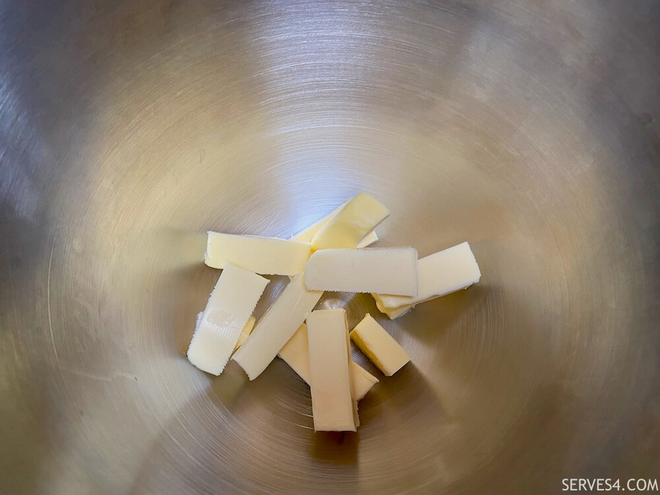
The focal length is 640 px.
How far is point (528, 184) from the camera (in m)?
0.33
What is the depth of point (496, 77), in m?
0.33
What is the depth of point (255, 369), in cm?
31.6
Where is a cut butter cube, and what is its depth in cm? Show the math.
Pixel: (330, 372)
Endpoints: (325, 310), (336, 430)
Span in pixels = sqrt((336 - 325)^2 + (430 - 310)^2) = 121 px
Actual span ≈ 5.8 cm
Distance from the camera = focal length * actual span / span in pixels = 640 * 5.8 / 121 = 30.7 cm
